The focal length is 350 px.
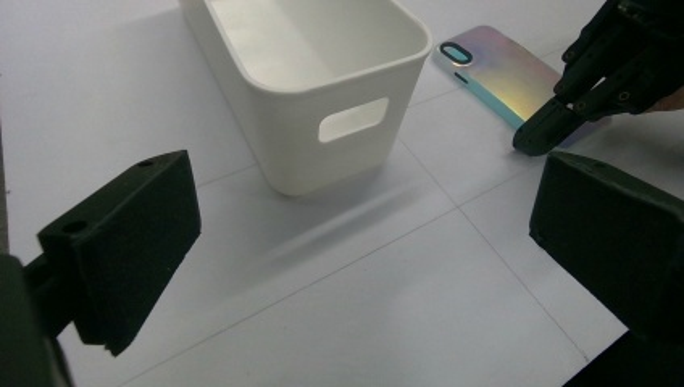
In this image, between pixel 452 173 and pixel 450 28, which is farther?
pixel 450 28

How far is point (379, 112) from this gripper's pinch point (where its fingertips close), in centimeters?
10.2

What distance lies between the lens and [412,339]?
18.5 cm

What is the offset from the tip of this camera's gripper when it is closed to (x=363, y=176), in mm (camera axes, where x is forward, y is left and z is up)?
(134, -10, 7)

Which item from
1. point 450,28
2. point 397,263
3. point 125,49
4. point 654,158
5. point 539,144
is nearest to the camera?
point 397,263

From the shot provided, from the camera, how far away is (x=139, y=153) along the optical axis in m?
0.239

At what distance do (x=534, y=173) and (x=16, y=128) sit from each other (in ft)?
1.212

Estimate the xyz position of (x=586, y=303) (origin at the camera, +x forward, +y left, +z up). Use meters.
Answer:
(0.202, -0.142, -0.064)

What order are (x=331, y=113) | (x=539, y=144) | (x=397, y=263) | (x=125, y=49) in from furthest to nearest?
(x=125, y=49) > (x=539, y=144) > (x=397, y=263) > (x=331, y=113)

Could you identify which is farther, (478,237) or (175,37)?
(175,37)

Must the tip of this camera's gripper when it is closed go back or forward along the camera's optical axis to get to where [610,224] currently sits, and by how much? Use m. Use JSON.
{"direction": "back", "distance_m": 0.035}

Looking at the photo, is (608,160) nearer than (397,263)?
No

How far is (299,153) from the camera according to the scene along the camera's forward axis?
185 mm

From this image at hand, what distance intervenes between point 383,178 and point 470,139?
8.1cm

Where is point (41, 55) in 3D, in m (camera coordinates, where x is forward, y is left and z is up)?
(0.287, 0.248, 0.114)

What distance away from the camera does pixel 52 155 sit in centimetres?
23.4

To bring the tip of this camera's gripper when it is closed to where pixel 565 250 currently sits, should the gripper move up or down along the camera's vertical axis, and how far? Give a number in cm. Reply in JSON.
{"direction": "down", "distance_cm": 1.9}

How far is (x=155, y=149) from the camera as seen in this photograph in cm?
24.3

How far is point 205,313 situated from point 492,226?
0.591ft

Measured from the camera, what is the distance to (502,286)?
20.5 cm

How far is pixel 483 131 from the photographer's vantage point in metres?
0.274

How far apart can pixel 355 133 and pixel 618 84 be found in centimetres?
16.2

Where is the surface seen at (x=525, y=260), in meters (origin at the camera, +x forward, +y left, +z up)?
(0.215, -0.113, -0.041)

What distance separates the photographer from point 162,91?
0.275 meters

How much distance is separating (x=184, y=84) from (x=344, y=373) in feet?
0.799

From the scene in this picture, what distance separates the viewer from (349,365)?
0.176m

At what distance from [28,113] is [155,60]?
0.323 ft
